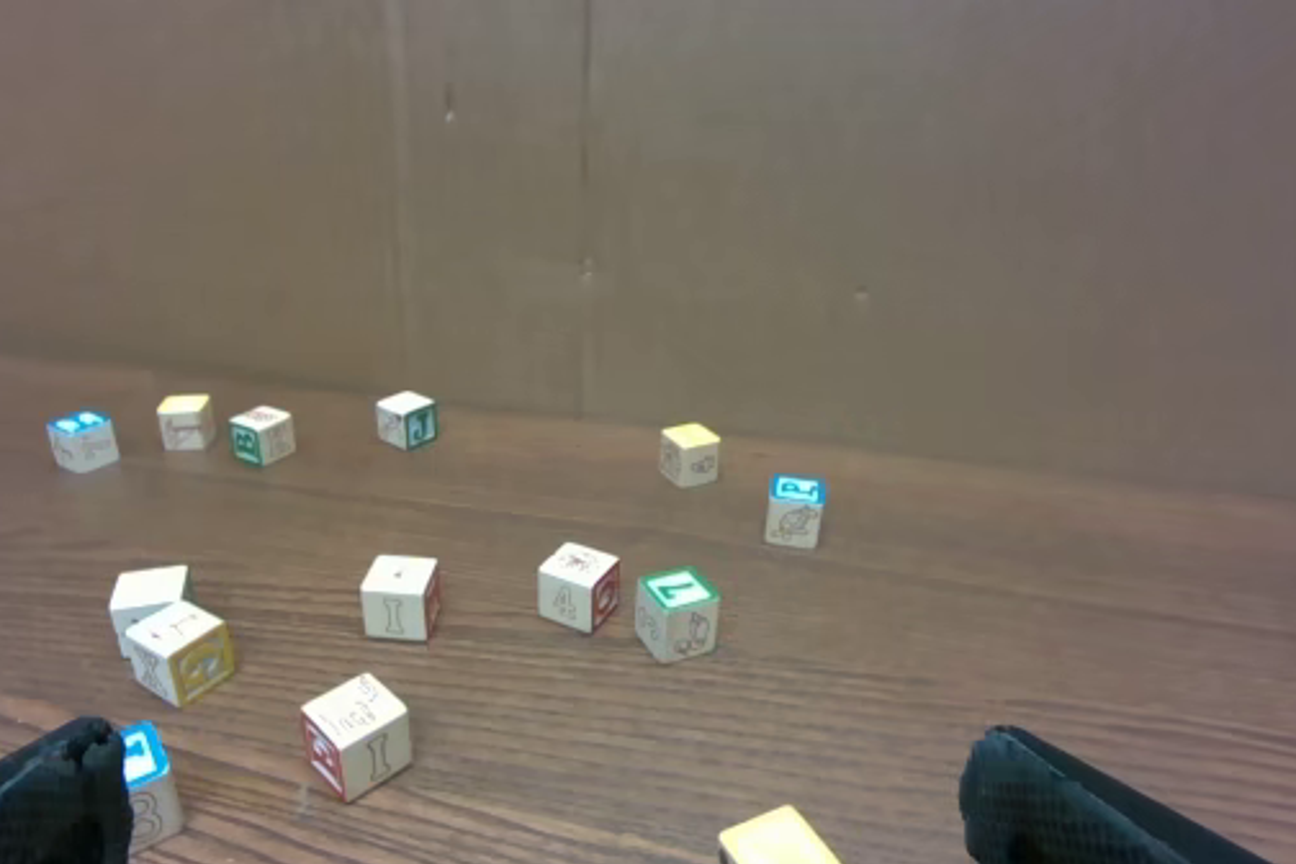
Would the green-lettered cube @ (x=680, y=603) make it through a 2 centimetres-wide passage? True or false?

False.

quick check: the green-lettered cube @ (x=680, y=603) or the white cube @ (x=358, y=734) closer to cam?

The white cube.

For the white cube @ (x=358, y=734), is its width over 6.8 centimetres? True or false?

False.

